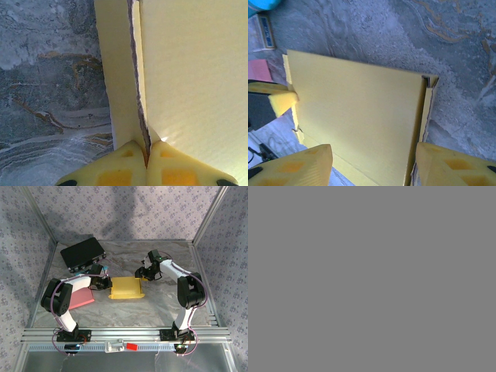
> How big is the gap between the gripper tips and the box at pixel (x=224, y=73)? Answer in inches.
Around 2.1 in
